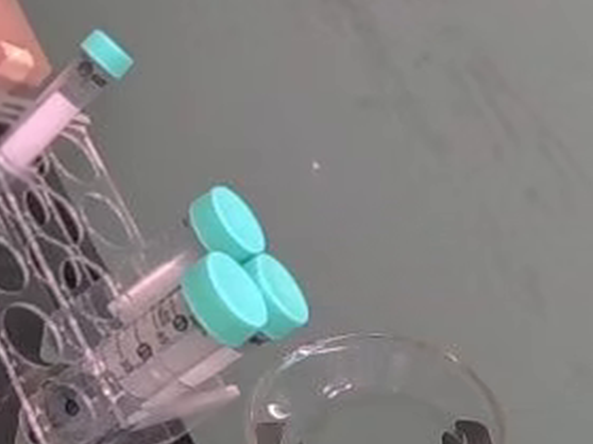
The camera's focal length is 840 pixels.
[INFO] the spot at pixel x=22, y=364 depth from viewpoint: 34 centimeters
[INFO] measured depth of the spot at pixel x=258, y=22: 76 centimeters
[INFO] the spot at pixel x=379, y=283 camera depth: 70 centimeters
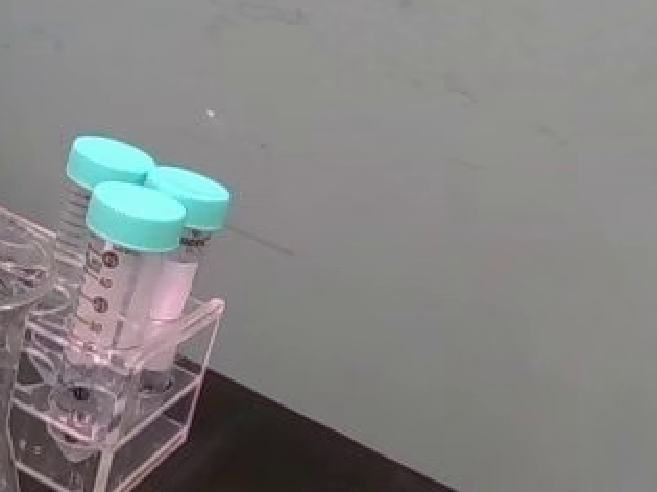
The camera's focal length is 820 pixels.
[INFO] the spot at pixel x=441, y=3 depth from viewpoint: 63 centimeters
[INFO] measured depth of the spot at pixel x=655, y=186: 62 centimeters
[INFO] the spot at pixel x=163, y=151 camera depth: 73 centimeters
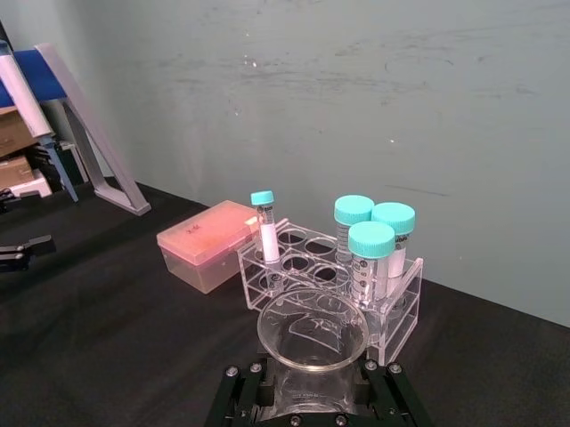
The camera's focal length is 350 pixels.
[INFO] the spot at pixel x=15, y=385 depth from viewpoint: 32 centimeters
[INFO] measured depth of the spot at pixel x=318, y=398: 13 centimeters
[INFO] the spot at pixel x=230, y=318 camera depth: 37 centimeters
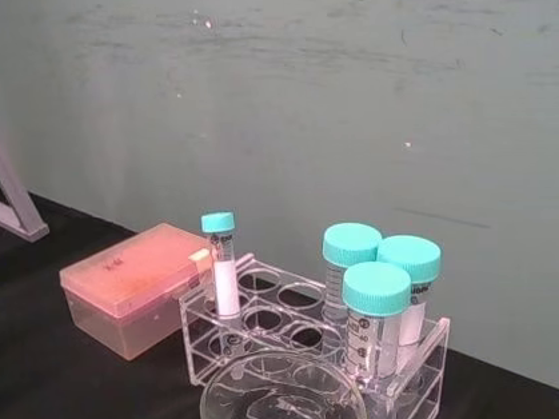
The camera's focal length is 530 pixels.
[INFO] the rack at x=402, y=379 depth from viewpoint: 27 centimeters
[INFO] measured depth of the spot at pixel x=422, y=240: 31 centimeters
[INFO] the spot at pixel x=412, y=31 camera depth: 62 centimeters
